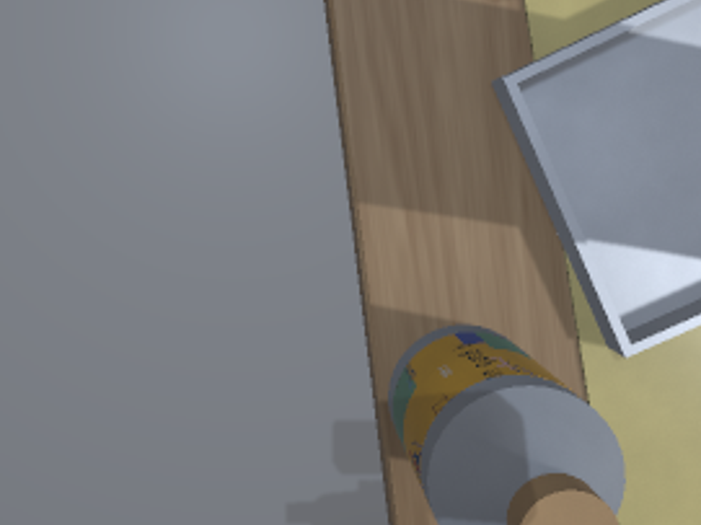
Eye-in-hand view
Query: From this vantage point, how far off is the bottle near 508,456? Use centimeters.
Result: 27.9
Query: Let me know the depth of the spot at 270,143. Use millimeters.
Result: 999
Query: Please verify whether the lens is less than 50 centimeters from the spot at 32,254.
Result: Nope
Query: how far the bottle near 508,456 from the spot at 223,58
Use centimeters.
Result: 79.1
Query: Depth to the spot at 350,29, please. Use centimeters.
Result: 36.7
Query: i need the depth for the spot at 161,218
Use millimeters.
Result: 999
